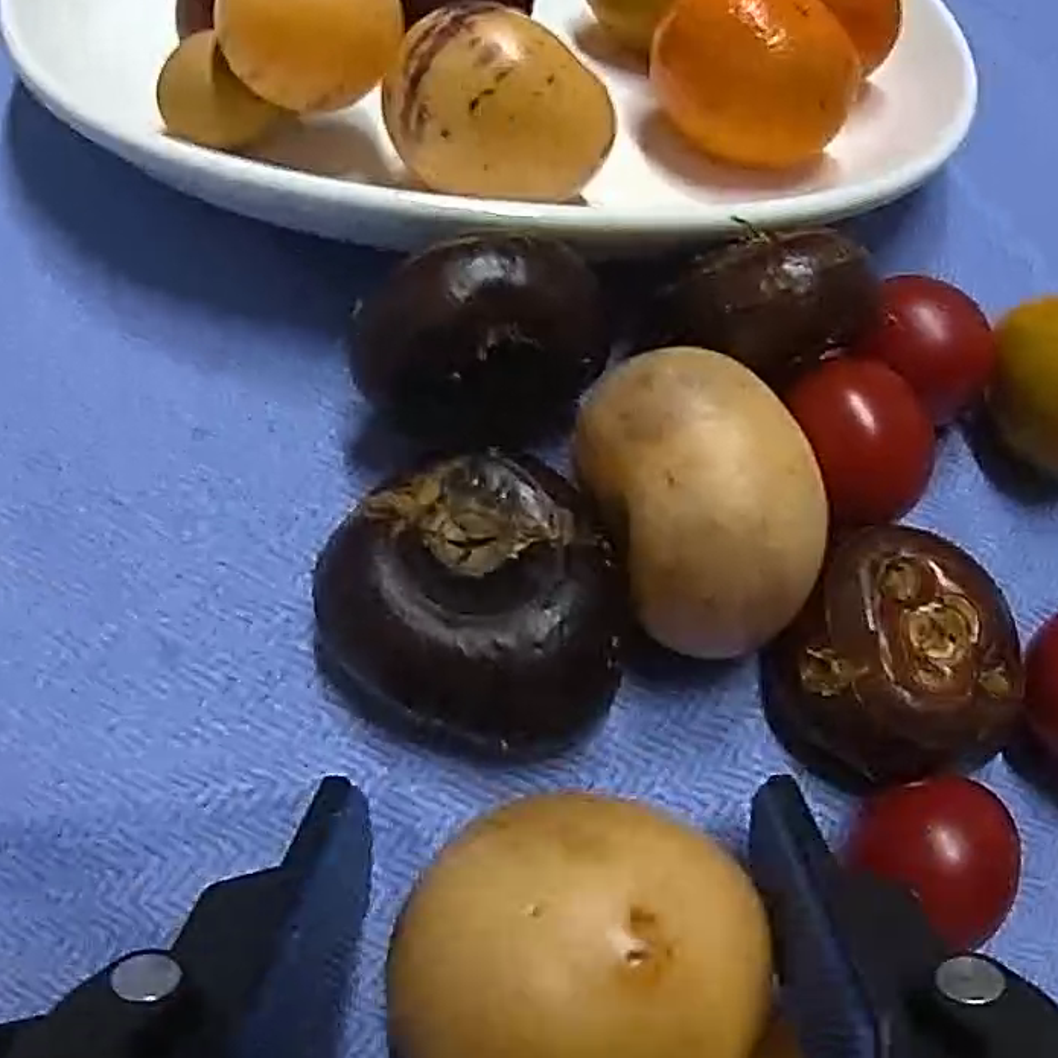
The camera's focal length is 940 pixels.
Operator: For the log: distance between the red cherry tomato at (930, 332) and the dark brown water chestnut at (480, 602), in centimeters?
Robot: approximately 10cm
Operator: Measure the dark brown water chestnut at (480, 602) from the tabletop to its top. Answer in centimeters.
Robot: approximately 2cm
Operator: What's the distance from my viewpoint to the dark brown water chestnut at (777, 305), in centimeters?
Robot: approximately 14cm
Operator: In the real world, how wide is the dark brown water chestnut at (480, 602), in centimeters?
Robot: approximately 4cm
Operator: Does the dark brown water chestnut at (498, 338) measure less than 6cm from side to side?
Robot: yes
